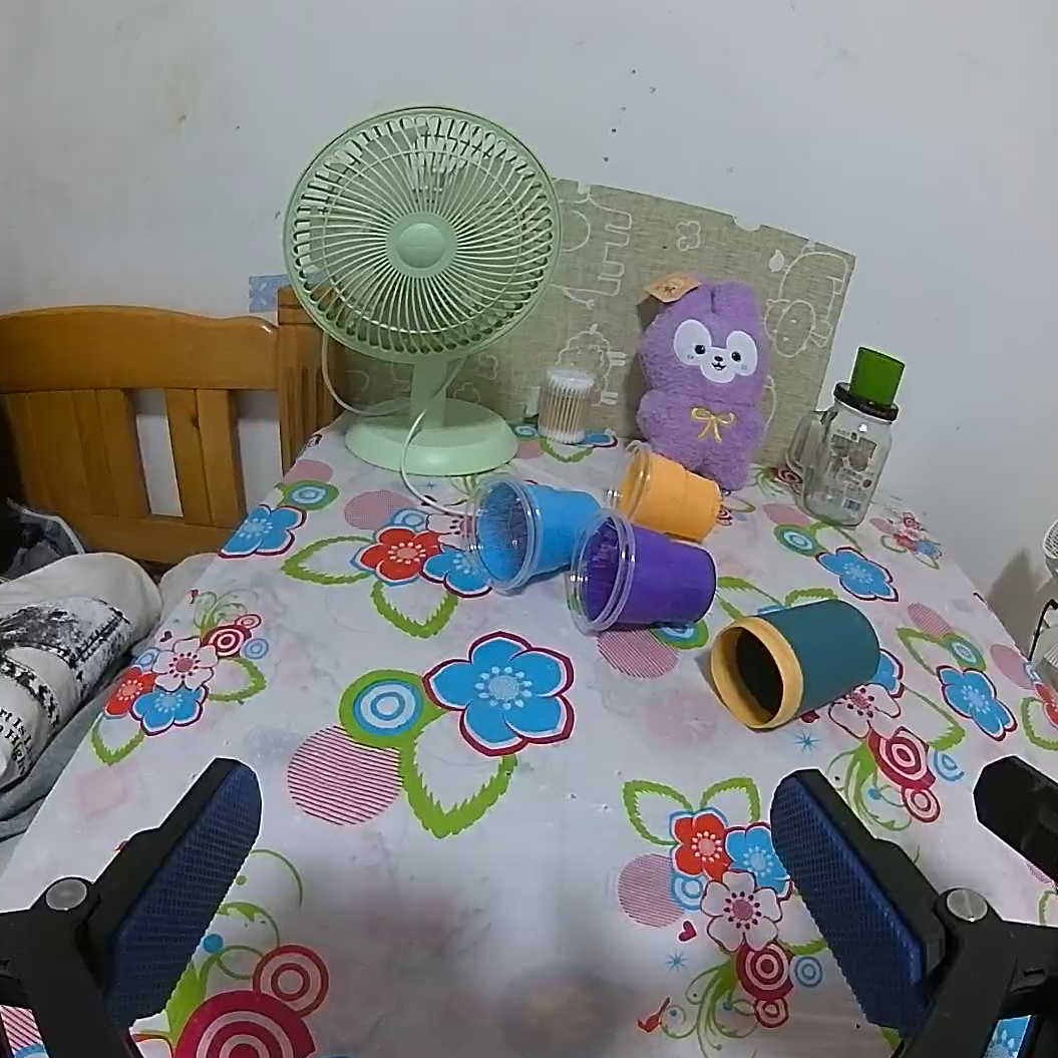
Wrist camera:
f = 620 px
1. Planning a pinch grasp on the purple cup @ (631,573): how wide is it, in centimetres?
Just about 6.3 centimetres.
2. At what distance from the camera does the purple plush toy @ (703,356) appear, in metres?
About 0.568 metres from the camera.
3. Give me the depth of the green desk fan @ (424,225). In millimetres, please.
Roughly 393 millimetres from the viewpoint.
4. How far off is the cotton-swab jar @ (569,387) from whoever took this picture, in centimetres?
Close to 63.2 centimetres.
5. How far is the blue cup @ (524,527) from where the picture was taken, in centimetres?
The camera is 41.7 centimetres from the blue cup @ (524,527).
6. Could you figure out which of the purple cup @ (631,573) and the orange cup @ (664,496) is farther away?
The orange cup sits farther back.
